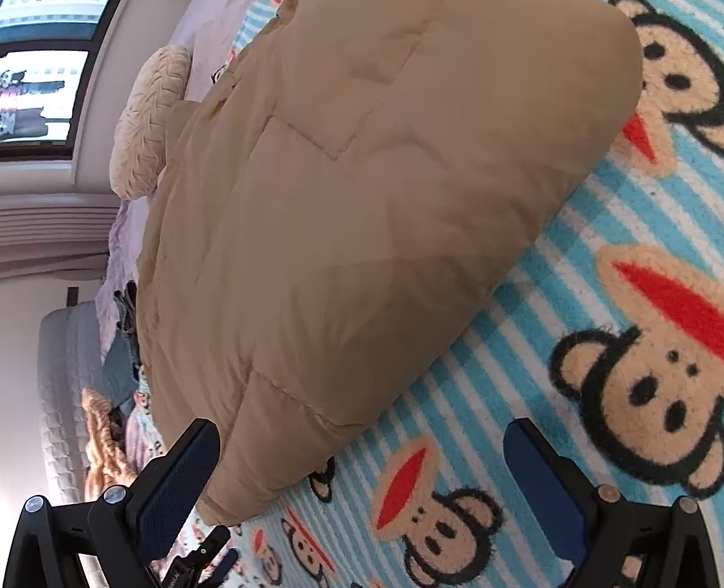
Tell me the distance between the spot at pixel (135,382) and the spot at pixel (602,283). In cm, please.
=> 112.0cm or so.
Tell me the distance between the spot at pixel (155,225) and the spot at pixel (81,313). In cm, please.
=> 161.4cm or so.
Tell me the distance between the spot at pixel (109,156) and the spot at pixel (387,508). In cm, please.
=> 195.7cm or so.
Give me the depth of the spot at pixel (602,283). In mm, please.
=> 90mm, roughly.
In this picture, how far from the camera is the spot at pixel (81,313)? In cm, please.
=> Looks like 128.2cm.
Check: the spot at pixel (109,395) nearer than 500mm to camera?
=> nope
